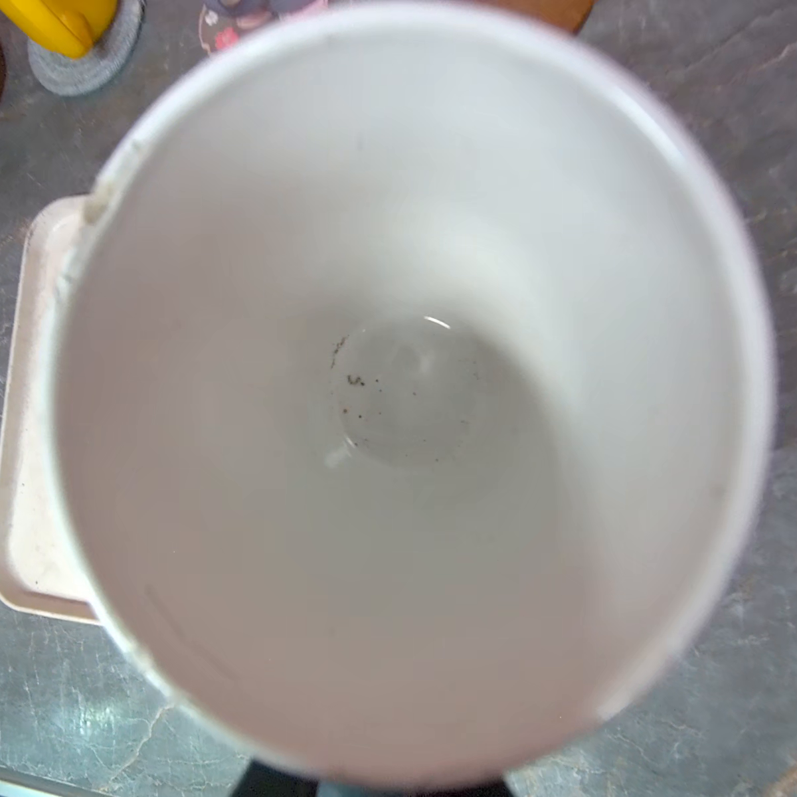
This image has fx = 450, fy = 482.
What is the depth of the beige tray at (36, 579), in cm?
29.9
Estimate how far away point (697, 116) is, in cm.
25.1
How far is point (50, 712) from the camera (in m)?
0.297
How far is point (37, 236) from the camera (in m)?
0.334
